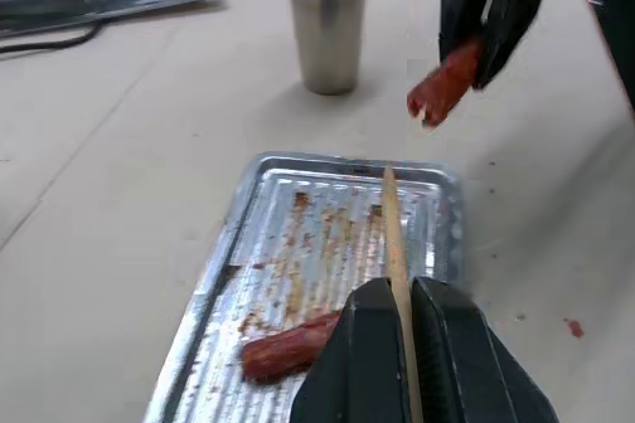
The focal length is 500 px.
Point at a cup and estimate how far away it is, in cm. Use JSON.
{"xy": [326, 23], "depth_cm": 36.5}
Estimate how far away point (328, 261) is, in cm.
28.1
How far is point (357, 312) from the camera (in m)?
0.077
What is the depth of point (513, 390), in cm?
6.7
